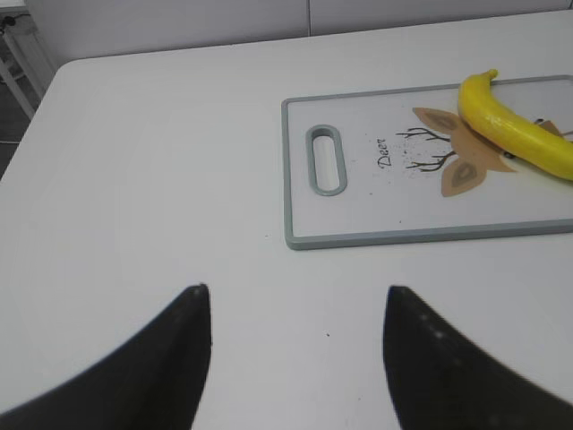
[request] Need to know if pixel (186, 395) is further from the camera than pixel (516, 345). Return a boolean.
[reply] false
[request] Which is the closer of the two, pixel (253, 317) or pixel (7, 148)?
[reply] pixel (253, 317)
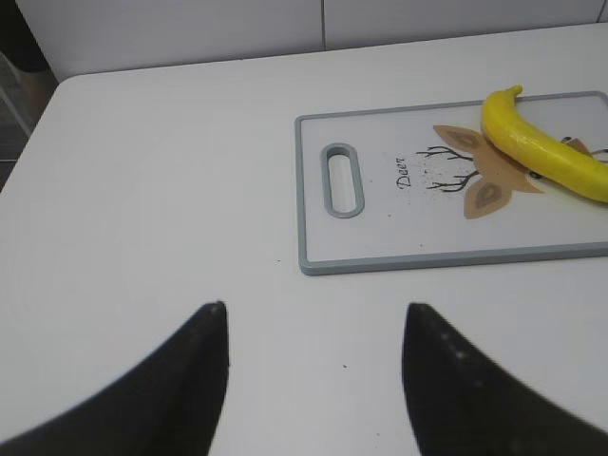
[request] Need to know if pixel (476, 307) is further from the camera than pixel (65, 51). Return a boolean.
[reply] false
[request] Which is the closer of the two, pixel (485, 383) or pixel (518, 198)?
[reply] pixel (485, 383)
